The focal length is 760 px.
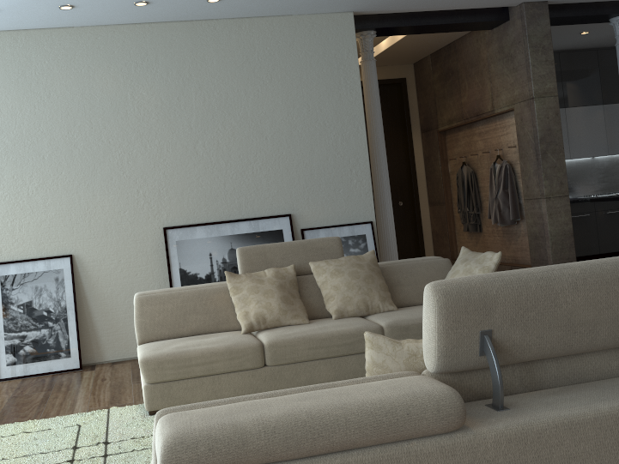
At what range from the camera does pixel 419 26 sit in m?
7.72

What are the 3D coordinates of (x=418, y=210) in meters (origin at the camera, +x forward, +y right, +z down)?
(10.50, 1.49, -0.30)

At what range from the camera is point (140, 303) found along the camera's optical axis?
5220mm

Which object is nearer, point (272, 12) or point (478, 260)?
point (478, 260)

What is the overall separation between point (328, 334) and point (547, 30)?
450 centimetres

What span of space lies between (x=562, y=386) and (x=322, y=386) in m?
0.72

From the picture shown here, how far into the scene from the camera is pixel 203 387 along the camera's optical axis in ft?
15.4

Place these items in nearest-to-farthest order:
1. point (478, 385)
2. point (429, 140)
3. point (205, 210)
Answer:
point (478, 385) → point (205, 210) → point (429, 140)

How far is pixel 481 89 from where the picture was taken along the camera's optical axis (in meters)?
8.70

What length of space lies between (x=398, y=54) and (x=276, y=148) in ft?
11.0

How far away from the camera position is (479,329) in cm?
211

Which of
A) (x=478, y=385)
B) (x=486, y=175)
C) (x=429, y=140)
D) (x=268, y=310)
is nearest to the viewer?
(x=478, y=385)

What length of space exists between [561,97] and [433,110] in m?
2.05

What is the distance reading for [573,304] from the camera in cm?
217

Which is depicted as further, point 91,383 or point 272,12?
point 272,12

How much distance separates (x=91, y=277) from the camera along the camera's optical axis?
6.65 metres

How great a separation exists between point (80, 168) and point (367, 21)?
317 centimetres

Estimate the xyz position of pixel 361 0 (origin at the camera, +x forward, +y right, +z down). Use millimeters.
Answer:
(6854, 474, -2101)

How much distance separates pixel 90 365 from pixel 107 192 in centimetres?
153

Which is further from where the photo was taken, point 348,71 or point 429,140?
point 429,140

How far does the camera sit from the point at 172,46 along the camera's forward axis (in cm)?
681

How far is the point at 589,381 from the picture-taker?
2.30 metres

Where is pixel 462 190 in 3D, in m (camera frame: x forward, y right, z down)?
(9.53, 1.89, -0.51)
